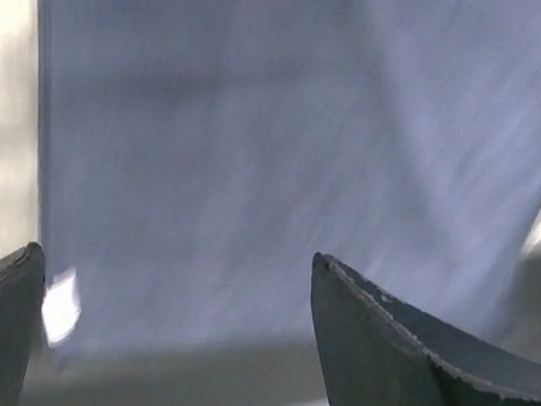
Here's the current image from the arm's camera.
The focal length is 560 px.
Prompt: Where along the depth axis is the point at x=88, y=20, counting from the camera?
Response: 0.207 m

Prompt: Straight-line distance, the point at x=359, y=322 to the point at x=301, y=71?
Response: 0.165 m

Prompt: What's the distance to the point at x=39, y=135 from the camera position?
Response: 0.224 m

Prompt: By what amount is the point at x=344, y=382 deeper than the point at x=520, y=385?
Response: 0.050 m

Prompt: Which one's further back, the point at x=307, y=317 or the point at x=359, y=322?
Response: the point at x=307, y=317

Prompt: Guess how far the point at x=301, y=71 is from the lens.
Response: 0.252 m

Prompt: how far is the point at x=39, y=135 from the point at x=88, y=20 in real life
Response: 0.053 m

Prompt: How far do you reckon the point at x=520, y=385 is from the point at x=307, y=317?
Response: 0.274 m

